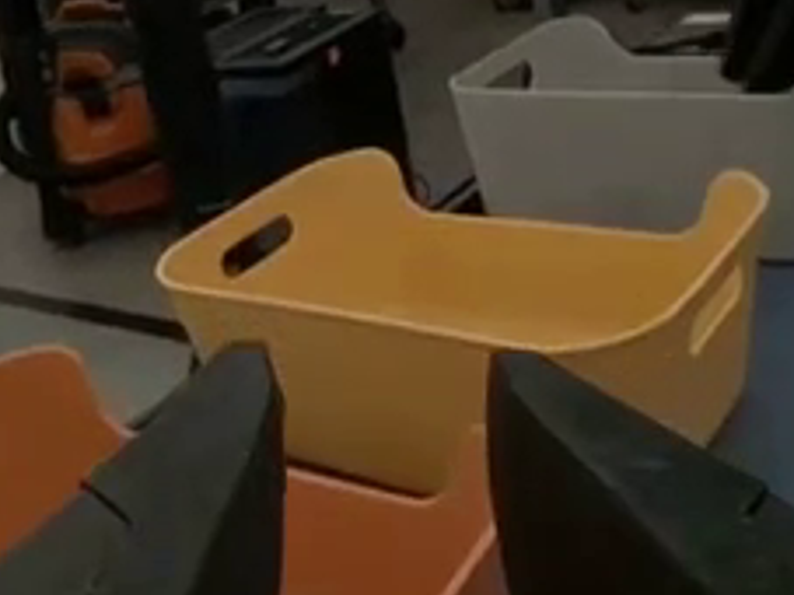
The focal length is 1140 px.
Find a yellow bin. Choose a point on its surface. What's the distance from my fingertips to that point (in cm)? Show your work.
Where the fingertips would meet: at (400, 408), depth ≈ 11.0 cm
Yellow bin: at (369, 362), depth ≈ 36.7 cm
Ahead = object depth − fingertip depth = 36.7 − 11.0 = 25.7 cm
Right of the fingertips ≈ 1.4 cm
Down from the fingertips ≈ 3.0 cm
Distance = √(ahead² + right² + down²) = √(25.7² + 1.4² + 3.0²) = 25.9 cm
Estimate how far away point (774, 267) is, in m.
0.50
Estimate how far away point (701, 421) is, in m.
0.37
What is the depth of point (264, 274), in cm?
48.5
